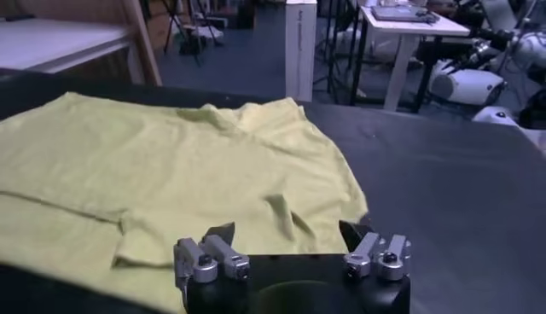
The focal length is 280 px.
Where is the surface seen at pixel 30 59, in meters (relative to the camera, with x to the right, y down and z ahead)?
(-0.707, -0.297, 0.807)

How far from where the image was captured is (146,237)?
0.934ft

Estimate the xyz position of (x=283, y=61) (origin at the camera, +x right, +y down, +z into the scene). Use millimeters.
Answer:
(112, -1202, 3372)

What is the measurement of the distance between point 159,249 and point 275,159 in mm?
190

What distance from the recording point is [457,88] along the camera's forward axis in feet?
7.436

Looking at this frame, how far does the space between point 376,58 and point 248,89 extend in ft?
5.652

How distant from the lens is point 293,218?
1.009ft

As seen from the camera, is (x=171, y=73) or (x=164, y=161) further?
(x=171, y=73)

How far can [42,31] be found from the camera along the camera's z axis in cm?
109.1

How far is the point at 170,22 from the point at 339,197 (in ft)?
14.033

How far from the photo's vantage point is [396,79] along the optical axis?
132.8cm

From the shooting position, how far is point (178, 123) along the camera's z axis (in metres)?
0.480

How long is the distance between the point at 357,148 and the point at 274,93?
2.295 meters

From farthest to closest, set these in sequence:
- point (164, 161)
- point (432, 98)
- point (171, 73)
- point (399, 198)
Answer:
point (171, 73)
point (432, 98)
point (164, 161)
point (399, 198)

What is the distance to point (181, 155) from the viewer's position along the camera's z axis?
404 millimetres

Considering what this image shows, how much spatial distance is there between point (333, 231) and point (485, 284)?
0.141 meters

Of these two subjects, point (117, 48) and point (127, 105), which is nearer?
point (127, 105)

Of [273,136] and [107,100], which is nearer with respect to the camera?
[273,136]

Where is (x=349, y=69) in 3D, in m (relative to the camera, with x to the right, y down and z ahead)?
(0.827, -1.019, 3.091)

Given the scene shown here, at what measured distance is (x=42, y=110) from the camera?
514 mm

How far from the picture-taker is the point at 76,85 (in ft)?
2.014

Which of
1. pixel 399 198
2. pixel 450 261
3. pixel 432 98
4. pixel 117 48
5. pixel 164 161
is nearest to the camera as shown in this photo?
pixel 450 261

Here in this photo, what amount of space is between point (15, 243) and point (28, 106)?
382 millimetres
